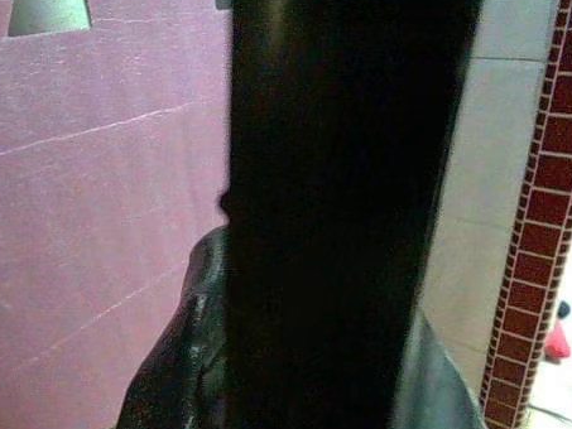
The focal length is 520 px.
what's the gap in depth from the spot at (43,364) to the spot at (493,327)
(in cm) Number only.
41.7
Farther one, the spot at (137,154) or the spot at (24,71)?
spot at (137,154)
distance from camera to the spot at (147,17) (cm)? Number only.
46.0
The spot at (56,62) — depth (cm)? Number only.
38.9
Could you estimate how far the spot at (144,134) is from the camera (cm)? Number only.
47.6
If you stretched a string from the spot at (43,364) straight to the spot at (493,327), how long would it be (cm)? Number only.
67.8
